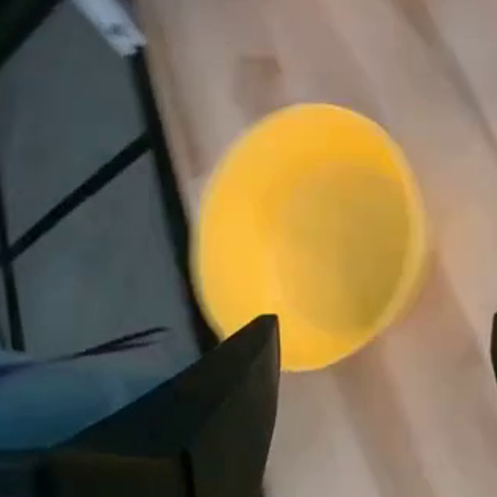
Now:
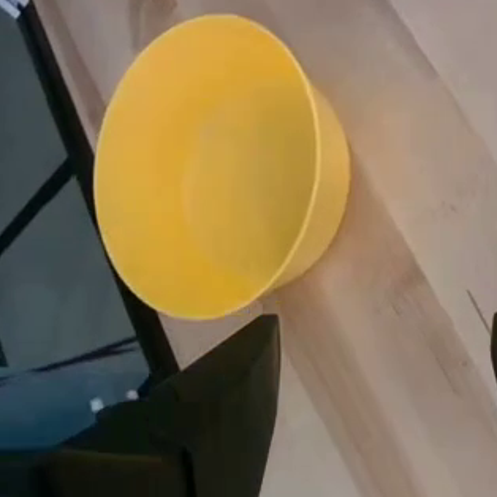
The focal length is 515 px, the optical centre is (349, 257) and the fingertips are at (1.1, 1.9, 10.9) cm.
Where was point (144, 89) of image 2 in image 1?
[250, 161]
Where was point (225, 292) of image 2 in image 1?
[304, 345]
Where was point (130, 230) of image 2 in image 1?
[226, 284]
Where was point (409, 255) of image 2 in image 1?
[472, 338]
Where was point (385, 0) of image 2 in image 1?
[477, 106]
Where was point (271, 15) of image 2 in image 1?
[374, 99]
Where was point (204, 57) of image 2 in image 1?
[310, 136]
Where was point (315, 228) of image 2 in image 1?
[398, 306]
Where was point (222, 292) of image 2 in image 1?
[301, 345]
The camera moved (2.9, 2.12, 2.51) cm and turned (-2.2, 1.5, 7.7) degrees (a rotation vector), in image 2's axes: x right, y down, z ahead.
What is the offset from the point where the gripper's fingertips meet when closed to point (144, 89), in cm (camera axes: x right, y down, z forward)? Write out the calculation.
Match in image 1: (250, 161)
Lens distortion: small
Without the rotation = (250, 161) rotated by (2.2, -1.5, -7.7) degrees = (222, 155)
Parallax in x = 222 - 144 = 78 px
Pixels from centre = 222 - 349 = -127 px
Depth = (focal length * move right - pixels from centre * move ahead) / parallax = (515 * 2.9 - (-127) * 2.51) / 78 = (1493.5 - (-318.77)) / 78 = 1812.27 / 78 = 23.2 cm
Right of the camera = (x - centre x) * depth / focal length = (144 - 349) * 23.2 / 515 = -9.2 cm
Down from the camera = (y - centre y) * depth / focal length = (89 - 257) * 23.2 / 515 = -7.6 cm
Offset = (right, down, depth) - fingertips = (-9.2, -7.6, 23.2) - (1.1, 1.9, 10.9) = (-10.3, -9.5, 12.3) cm
Between the fingers? no
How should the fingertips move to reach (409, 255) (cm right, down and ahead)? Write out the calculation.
Match in image 1: (472, 338)
Lens distortion: small
Without the rotation = (472, 338) rotated by (2.2, -1.5, -7.7) degrees = (466, 301)
Parallax in x = 466 - 409 = 57 px
Pixels from centre = 466 - 349 = 117 px
Depth = (focal length * move right - pixels from centre * move ahead) / parallax = (515 * 2.9 - 117 * 2.51) / 57 = (1493.5 - 293.67) / 57 = 1199.83 / 57 = 21.0 cm
Right of the camera = (x - centre x) * depth / focal length = (409 - 349) * 21.0 / 515 = 2.4 cm
Down from the camera = (y - centre y) * depth / focal length = (255 - 257) * 21.0 / 515 = -0.1 cm
Offset = (right, down, depth) - fingertips = (2.4, -0.1, 21.0) - (1.1, 1.9, 10.9) = (1.3, -2.0, 10.1) cm
Between the fingers? no
